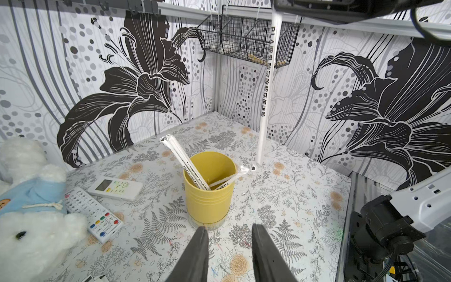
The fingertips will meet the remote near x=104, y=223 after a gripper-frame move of 284 mm to the left, 232 mm down and 183 mm forward.
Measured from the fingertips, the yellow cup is 241 mm away.
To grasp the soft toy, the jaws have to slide left.
